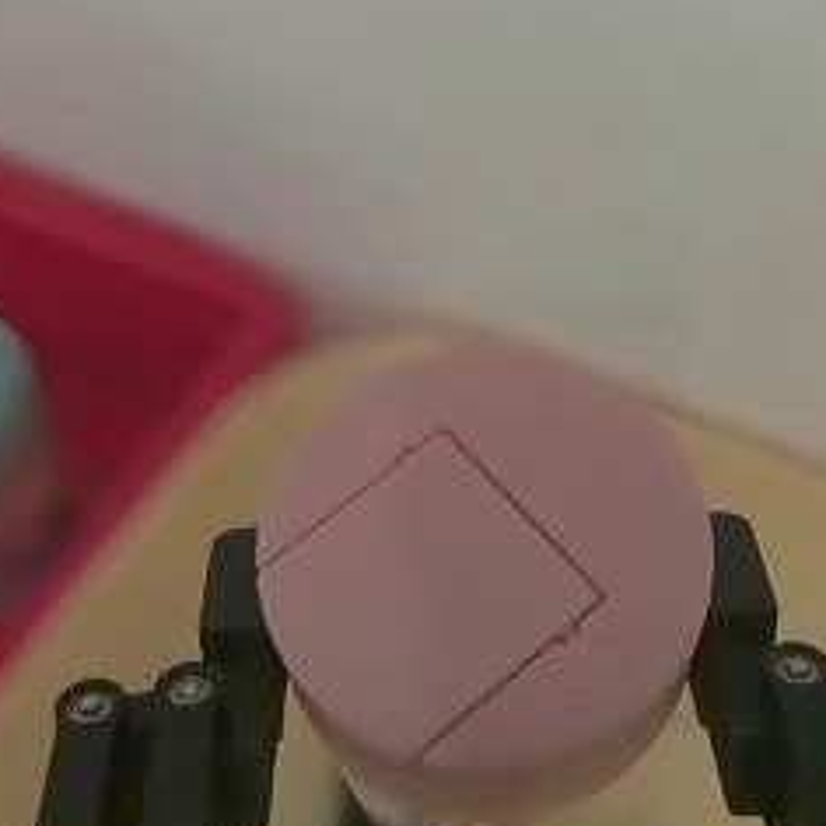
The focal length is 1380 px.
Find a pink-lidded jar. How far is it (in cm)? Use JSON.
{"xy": [488, 600], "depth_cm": 15.4}
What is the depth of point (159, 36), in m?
0.33
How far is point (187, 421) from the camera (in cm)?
33.0
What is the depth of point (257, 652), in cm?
15.7
